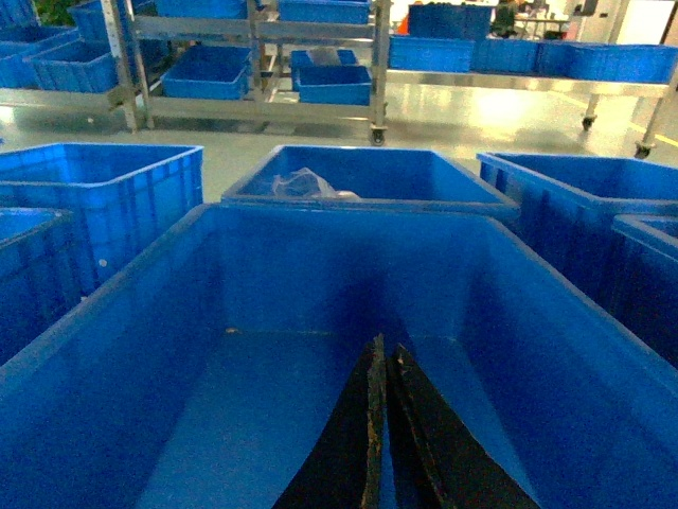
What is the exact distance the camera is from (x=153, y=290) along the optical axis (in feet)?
1.052

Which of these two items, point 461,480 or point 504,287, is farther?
point 504,287

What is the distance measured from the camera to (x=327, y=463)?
65 millimetres

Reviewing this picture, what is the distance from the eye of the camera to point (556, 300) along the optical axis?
30.9 centimetres

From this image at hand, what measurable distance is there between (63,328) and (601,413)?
30.9cm

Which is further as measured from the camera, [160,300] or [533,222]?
[533,222]

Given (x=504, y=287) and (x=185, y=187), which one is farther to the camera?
(x=185, y=187)

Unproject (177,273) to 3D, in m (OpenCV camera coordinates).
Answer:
(-0.149, 0.009, 0.369)

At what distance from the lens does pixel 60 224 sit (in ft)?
1.391

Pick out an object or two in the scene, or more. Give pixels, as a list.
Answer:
- bare bin (318,276)

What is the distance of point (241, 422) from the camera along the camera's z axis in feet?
1.267

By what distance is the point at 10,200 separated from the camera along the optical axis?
535 mm

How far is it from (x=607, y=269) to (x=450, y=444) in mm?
525

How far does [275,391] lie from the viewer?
0.424 metres

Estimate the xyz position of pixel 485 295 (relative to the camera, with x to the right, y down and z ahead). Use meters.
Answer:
(0.142, 0.034, 0.443)

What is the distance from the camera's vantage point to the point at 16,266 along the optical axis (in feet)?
1.200

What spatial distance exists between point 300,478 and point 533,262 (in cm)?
33.0

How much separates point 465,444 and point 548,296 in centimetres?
28.5
